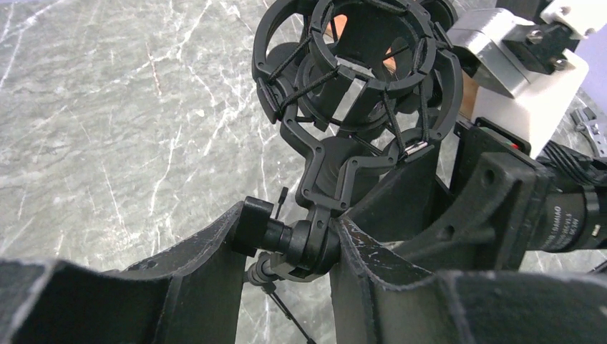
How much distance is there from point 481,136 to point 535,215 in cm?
5.0

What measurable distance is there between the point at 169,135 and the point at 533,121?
1.334 ft

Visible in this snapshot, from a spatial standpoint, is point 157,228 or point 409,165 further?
point 157,228

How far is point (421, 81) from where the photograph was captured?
0.462 feet

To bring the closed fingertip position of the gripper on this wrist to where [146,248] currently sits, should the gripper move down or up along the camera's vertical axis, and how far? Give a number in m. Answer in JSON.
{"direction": "down", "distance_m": 0.070}

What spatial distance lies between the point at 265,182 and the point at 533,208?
1.081 ft

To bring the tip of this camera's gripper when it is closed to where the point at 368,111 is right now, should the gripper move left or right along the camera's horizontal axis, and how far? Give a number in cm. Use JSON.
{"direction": "right", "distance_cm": 3.6}

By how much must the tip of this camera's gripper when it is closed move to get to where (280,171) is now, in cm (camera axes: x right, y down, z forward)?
(-2.4, -2.1, 28.8)

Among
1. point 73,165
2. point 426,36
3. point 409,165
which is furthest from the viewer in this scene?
point 73,165

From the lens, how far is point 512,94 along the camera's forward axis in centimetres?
15.5

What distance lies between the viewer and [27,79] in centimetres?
41.8

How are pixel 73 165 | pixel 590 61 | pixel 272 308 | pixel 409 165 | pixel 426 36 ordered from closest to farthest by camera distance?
pixel 272 308 < pixel 426 36 < pixel 409 165 < pixel 73 165 < pixel 590 61

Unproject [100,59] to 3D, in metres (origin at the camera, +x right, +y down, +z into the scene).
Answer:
(-0.300, -0.169, 0.454)

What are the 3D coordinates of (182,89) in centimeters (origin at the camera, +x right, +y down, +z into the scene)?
(-18.0, -12.7, 46.1)

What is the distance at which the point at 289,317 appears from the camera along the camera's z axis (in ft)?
0.17

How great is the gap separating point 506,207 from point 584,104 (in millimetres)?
728

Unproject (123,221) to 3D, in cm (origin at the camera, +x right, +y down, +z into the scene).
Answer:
(-21.5, 5.7, 36.8)

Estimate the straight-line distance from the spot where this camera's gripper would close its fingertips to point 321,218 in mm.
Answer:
33

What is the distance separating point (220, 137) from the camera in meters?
0.44

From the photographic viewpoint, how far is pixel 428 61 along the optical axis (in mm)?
139

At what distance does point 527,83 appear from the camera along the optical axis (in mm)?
151

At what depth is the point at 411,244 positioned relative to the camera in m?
0.17

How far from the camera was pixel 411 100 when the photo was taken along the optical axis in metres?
0.15

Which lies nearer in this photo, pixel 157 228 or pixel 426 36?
pixel 426 36

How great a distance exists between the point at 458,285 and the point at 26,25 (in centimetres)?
64.2

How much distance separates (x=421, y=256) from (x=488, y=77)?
0.326 feet

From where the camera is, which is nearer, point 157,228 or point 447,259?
point 447,259
